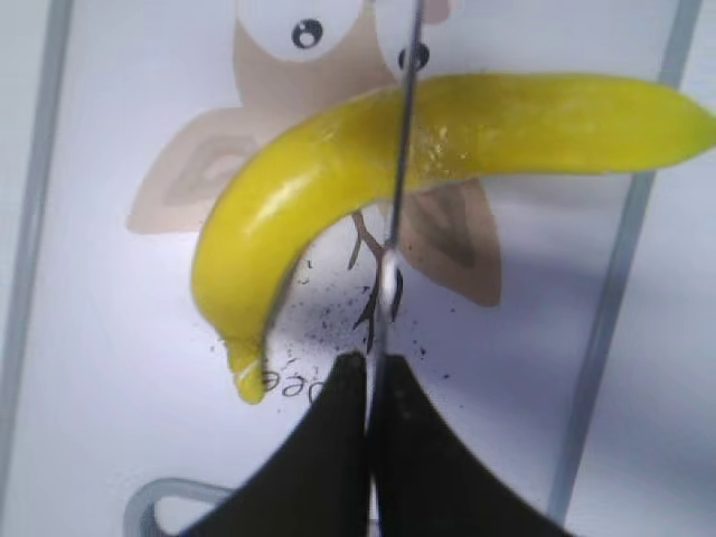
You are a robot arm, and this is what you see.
- camera depth of the spot at pixel 25,348 (cm): 22
- farther one between the spot at pixel 610,379 and the spot at pixel 431,176: spot at pixel 610,379
- the spot at pixel 675,273 distance from the spot at pixel 610,379 (cm): 5
- est. distance the spot at pixel 431,176 to the spot at pixel 30,161 (cm): 15
- distance from camera to the spot at pixel 634,311 (cm): 22
- the spot at pixel 134,189 distance to camera (cm): 21
